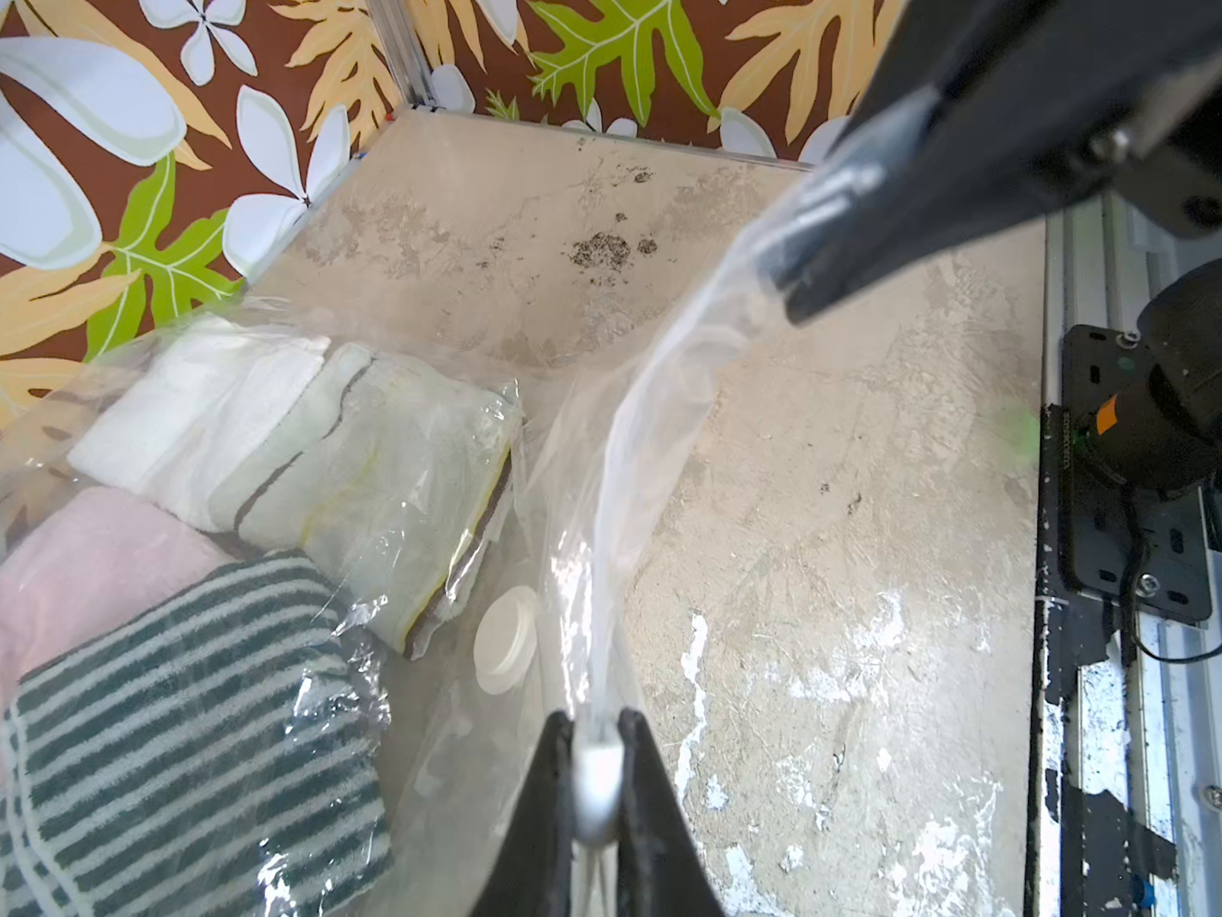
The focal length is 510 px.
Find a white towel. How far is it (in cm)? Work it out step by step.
Position in the image: (169, 441)
Opposite edges: (140, 495), (248, 328)
Span in the image = √((248 − 140)² + (495 − 328)²) = 199 px
Real span ≈ 15.0 cm
Depth = focal length × real span / span in the image = 510 × 15.0 / 199 = 38.4 cm
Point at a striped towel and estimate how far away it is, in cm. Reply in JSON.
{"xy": [189, 794], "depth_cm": 27.4}
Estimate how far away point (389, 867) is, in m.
0.286
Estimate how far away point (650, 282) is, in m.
0.471
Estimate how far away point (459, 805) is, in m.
0.299
